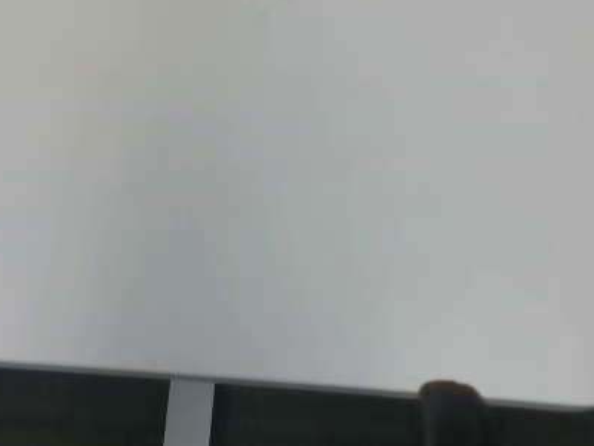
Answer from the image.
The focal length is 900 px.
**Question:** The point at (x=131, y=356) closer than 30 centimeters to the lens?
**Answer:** No.

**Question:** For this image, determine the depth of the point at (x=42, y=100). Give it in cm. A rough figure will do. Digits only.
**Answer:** 53

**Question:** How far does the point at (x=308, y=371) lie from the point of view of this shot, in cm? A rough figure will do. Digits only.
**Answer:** 48

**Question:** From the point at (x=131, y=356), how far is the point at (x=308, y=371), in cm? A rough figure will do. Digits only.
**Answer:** 10

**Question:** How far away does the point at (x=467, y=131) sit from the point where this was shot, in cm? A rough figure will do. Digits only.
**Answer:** 53

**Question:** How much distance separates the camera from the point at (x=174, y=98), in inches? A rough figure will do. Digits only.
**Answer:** 21

